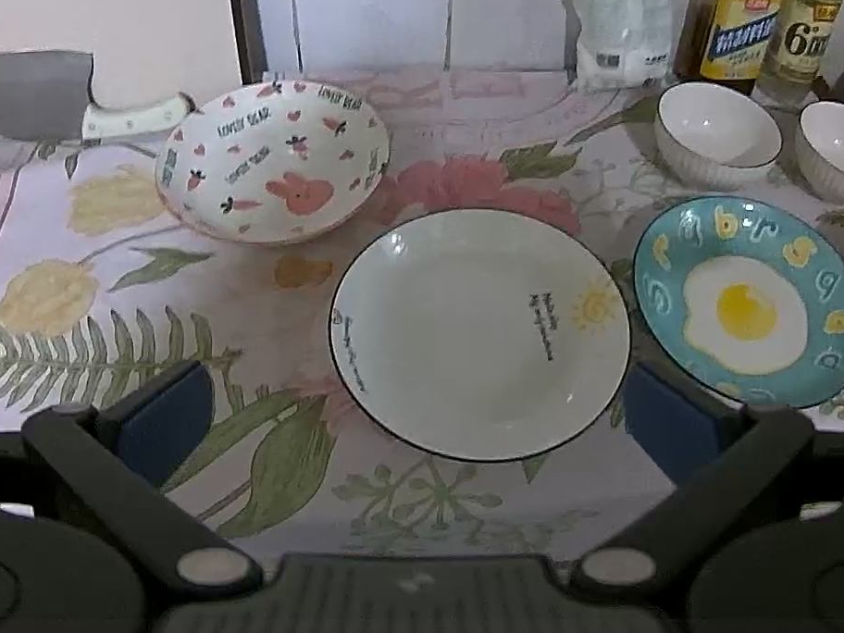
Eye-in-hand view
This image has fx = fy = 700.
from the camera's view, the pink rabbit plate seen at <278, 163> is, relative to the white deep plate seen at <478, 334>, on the left.
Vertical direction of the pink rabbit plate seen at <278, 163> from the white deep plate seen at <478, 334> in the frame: up
